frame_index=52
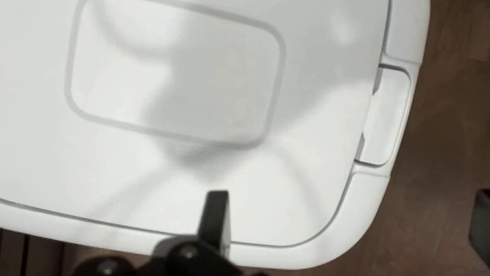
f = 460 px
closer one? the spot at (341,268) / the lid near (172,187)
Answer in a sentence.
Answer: The lid near (172,187) is closest.
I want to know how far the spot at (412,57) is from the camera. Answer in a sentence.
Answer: The spot at (412,57) sits about 15.5 in away.
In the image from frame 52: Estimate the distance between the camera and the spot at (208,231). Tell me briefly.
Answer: Roughly 5.0 in from the viewpoint.
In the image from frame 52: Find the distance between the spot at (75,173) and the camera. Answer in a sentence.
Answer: It's about 14.7 in away.
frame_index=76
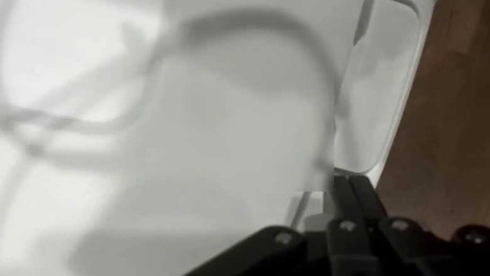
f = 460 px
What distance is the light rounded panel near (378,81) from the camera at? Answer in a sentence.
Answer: It's about 8.7 in away.
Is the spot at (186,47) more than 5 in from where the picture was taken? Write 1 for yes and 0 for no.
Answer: 1
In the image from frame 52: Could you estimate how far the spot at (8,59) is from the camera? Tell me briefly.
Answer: Somewhere near 14.1 in.
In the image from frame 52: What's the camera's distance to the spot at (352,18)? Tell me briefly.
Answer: Estimated at 14.7 in.
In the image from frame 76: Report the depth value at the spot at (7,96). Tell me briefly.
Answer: 7.3 in, roughly.
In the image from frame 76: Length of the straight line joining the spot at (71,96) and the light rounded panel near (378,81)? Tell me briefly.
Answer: Approximately 5.4 in.
